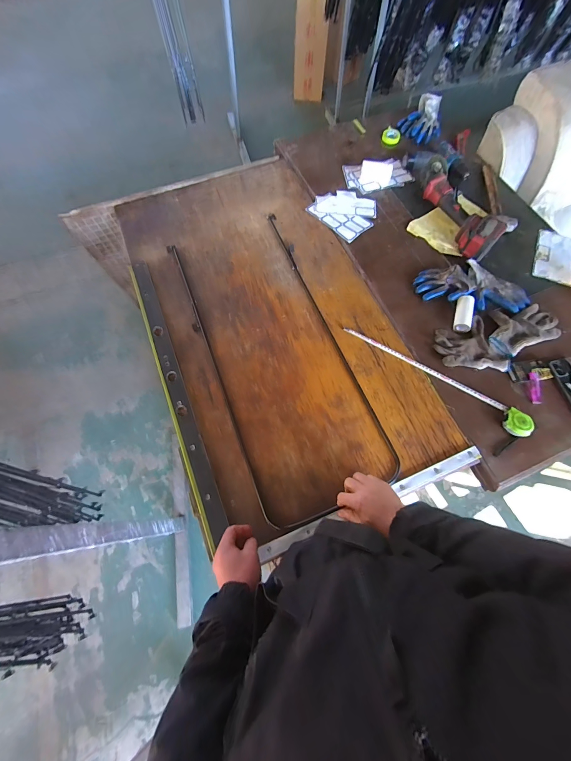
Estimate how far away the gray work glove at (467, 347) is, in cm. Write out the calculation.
Edge pixels: (441, 360), (509, 360)
Actual size ~ 18.1 cm
Apparent size = 509 - 441 = 68 px
Focal length ~ 300 px
Distance = focal length * actual size / apparent size = 300 * 18.1 / 68 = 79.9 cm
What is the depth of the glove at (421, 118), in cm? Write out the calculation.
Edge pixels: (424, 93), (424, 144)
Actual size ~ 19.9 cm
Apparent size = 144 - 93 = 51 px
Distance = focal length * actual size / apparent size = 300 * 19.9 / 51 = 117.1 cm
